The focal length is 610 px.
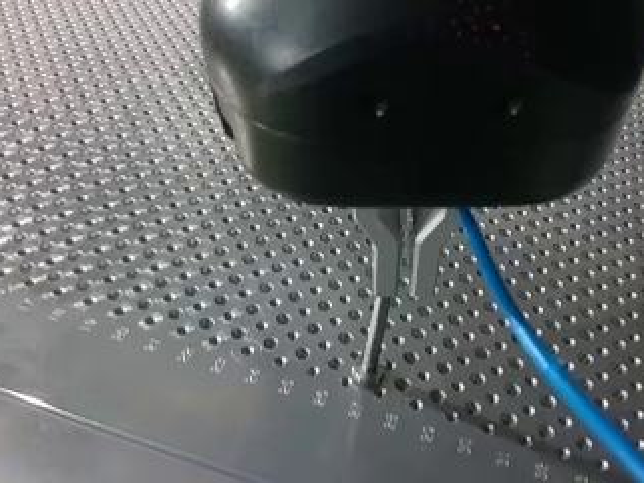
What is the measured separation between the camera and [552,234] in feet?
1.47

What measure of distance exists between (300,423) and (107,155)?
0.28m

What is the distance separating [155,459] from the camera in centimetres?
29.7

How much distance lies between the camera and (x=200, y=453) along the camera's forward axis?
0.30 meters

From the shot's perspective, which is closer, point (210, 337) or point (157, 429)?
point (157, 429)

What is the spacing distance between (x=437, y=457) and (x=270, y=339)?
116 mm

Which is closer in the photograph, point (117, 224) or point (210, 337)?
point (210, 337)

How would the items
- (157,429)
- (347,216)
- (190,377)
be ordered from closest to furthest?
(157,429) → (190,377) → (347,216)

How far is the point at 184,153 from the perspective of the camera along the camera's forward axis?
1.609ft

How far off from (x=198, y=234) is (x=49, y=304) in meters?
0.10

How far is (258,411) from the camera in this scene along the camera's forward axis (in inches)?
12.63

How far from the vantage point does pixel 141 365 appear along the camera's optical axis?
33.8 cm

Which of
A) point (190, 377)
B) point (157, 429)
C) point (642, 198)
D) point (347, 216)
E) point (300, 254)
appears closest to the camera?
point (157, 429)

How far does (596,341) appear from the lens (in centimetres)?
37.2

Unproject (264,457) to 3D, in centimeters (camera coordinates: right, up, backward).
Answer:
(-2.8, -10.7, -30.1)

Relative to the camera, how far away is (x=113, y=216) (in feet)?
1.41

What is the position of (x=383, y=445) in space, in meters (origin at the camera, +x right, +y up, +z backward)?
(0.031, -0.105, -0.310)

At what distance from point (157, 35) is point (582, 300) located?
0.49 m

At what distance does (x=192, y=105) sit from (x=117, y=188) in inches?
5.08

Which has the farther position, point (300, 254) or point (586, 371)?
point (300, 254)

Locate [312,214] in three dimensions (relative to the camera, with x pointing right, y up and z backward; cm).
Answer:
(-0.7, 2.0, -44.7)

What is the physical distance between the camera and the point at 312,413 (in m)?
0.32

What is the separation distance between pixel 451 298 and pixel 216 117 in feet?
0.88
